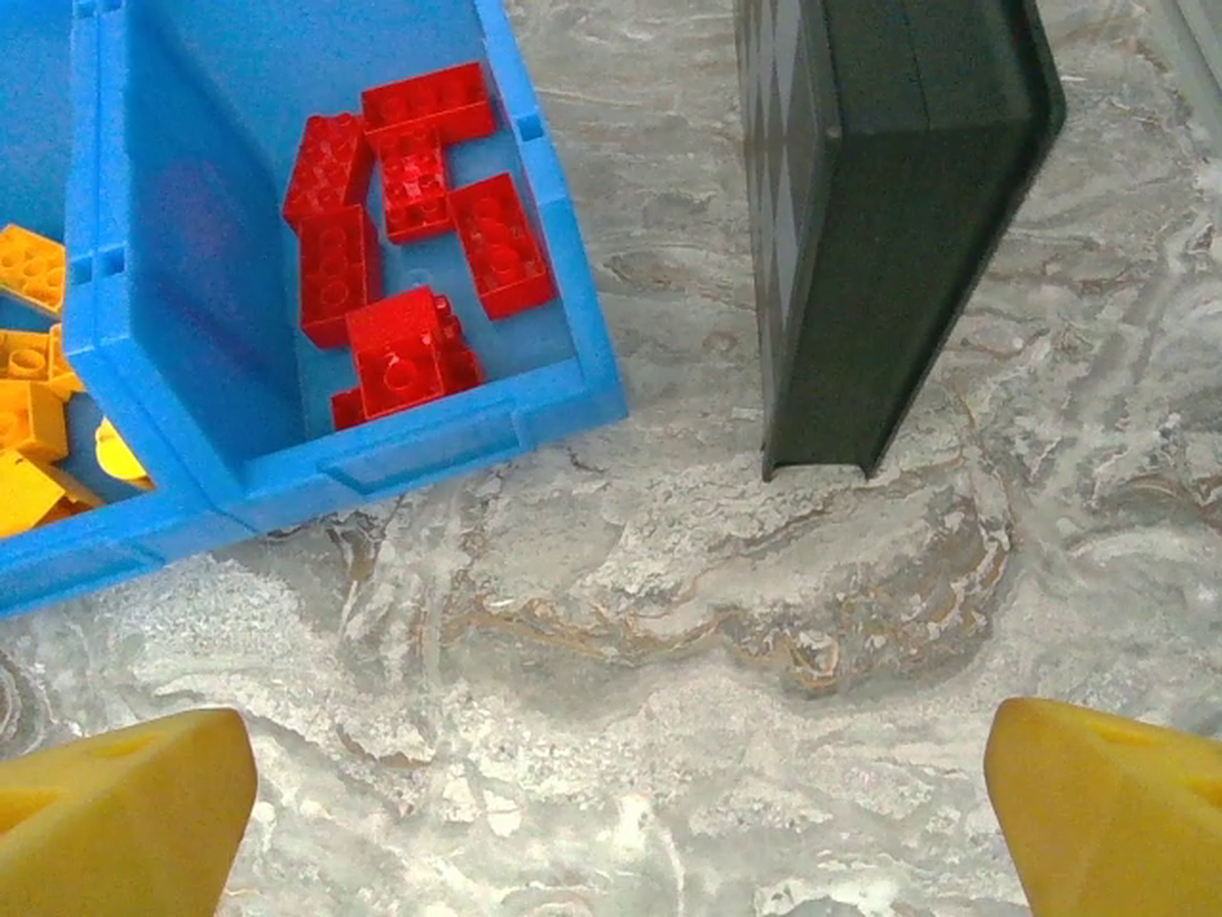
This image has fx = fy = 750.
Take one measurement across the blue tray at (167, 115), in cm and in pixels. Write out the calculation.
Real size ≈ 16.8 cm
Edges: (67, 305), (596, 305)
Size in pixels = 596 − 67 = 529 px
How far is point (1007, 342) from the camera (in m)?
0.312
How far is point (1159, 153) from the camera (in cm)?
34.1
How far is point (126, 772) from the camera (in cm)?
7.3
